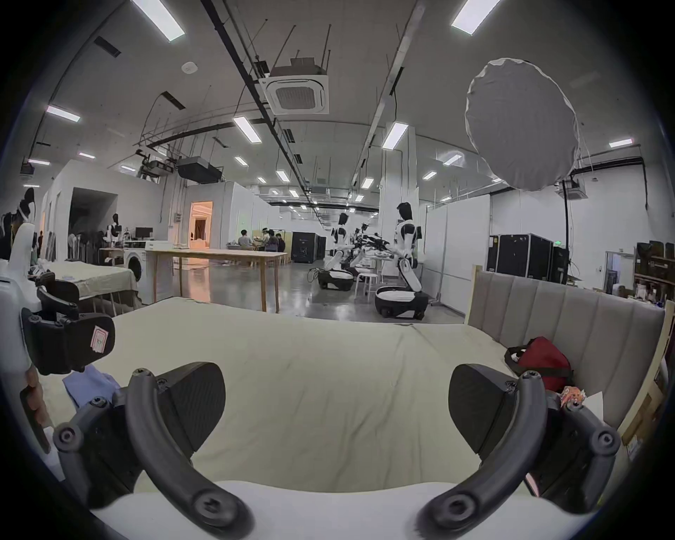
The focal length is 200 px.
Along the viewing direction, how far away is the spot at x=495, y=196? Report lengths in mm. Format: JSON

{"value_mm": 6165}

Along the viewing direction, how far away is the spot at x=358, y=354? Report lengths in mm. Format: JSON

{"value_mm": 729}

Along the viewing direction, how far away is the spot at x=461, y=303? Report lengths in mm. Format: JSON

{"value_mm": 2601}

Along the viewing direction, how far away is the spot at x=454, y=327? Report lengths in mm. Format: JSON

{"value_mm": 1010}

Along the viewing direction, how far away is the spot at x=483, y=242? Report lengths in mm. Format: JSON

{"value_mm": 2199}

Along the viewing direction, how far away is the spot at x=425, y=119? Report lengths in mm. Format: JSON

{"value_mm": 4446}

